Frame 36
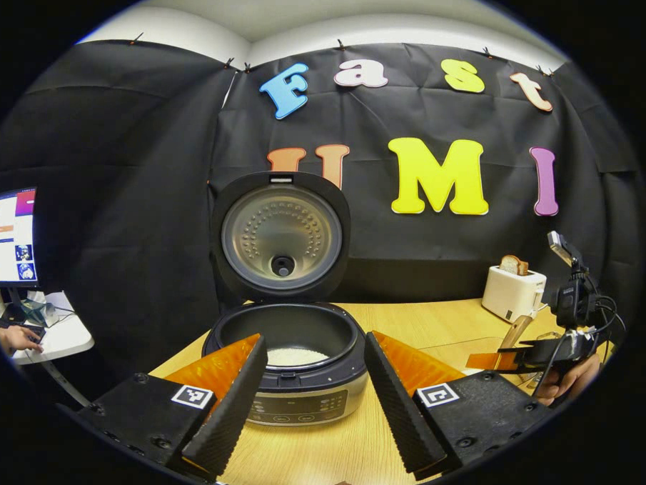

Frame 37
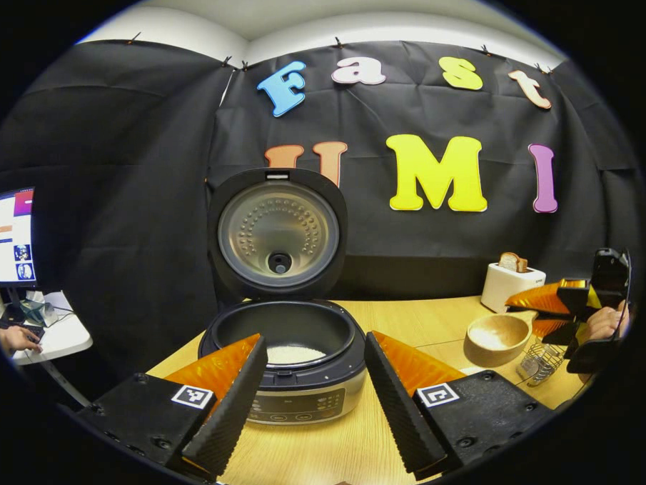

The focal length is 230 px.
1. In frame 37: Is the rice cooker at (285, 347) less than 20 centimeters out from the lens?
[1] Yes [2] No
[2] No
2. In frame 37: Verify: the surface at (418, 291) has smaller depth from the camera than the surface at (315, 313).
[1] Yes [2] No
[2] No
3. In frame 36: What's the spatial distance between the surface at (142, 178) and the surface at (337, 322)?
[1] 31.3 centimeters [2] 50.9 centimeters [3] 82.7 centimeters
[3] 82.7 centimeters
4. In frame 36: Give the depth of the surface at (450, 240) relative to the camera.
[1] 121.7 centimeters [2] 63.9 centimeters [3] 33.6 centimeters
[2] 63.9 centimeters
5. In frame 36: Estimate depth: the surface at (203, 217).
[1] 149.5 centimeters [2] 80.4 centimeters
[2] 80.4 centimeters
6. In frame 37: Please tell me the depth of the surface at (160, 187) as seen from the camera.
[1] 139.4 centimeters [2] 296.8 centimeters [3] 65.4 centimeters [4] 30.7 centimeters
[3] 65.4 centimeters
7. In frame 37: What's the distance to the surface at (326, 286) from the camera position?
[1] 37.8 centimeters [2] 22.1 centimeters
[1] 37.8 centimeters
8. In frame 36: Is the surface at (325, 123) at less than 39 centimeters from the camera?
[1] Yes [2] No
[2] No
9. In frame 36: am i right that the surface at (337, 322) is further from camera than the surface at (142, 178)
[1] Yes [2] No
[2] No
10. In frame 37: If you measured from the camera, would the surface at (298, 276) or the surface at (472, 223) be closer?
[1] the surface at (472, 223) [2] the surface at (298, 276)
[2] the surface at (298, 276)
